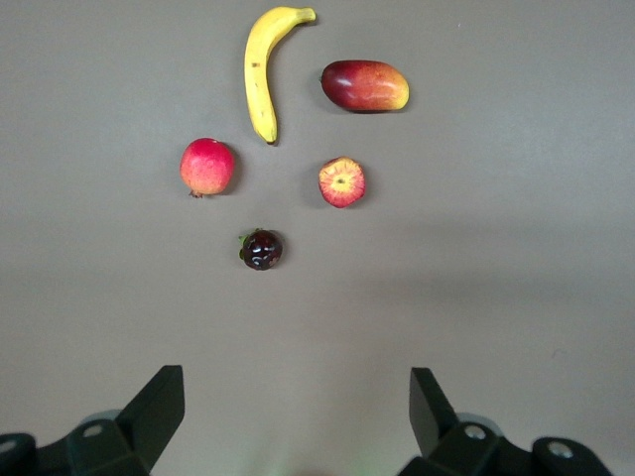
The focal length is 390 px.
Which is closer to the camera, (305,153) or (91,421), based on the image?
(91,421)

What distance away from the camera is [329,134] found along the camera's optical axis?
1.885ft

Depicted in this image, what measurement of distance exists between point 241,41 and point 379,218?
1.085ft

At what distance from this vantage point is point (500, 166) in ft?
1.876

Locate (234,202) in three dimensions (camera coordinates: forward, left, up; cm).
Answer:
(59.9, 13.4, 6.1)

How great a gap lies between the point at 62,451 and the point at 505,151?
609 millimetres

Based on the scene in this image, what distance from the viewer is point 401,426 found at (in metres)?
0.658

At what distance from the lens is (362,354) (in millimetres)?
636

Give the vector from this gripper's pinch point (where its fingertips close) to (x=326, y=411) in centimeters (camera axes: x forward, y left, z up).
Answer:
(49.4, -2.1, -22.8)

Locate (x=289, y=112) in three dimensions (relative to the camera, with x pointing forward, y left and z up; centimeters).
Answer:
(57.1, 4.7, 19.3)

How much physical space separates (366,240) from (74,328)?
51.4cm

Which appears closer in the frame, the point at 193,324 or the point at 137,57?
the point at 137,57

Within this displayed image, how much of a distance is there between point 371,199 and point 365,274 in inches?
4.64

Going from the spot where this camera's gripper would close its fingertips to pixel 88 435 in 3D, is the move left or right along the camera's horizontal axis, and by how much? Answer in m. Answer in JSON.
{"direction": "left", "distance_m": 0.053}

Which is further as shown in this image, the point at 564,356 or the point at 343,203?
the point at 564,356

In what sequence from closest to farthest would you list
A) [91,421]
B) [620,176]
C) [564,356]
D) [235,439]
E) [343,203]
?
1. [91,421]
2. [343,203]
3. [620,176]
4. [564,356]
5. [235,439]

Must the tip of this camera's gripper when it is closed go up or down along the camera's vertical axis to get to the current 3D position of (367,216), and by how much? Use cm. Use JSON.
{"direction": "up", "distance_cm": 10.2}

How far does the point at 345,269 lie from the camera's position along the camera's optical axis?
61.1 centimetres

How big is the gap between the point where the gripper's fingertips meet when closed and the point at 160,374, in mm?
56

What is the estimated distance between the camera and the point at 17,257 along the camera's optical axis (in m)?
0.627

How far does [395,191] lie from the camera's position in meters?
0.586

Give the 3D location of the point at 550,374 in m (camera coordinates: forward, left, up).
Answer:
(0.628, -0.378, -0.218)

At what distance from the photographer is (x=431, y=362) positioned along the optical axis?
0.633 metres

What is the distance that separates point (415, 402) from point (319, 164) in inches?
18.82

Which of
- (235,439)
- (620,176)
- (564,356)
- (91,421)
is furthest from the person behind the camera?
(235,439)

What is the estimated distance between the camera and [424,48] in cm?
54.7

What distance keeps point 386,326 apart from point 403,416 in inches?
6.60
